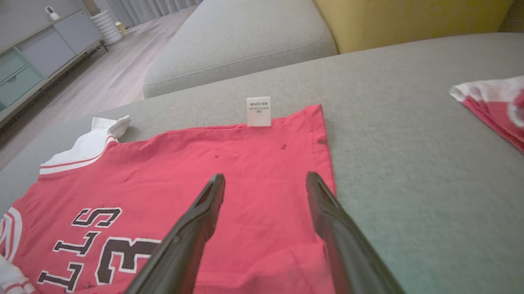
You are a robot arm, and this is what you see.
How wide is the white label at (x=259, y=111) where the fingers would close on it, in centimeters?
about 2.7 cm
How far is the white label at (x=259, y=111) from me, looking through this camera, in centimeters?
about 22.3 cm
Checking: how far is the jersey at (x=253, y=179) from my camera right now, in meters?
about 0.189 m
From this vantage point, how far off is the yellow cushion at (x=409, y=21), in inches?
about 14.5 in
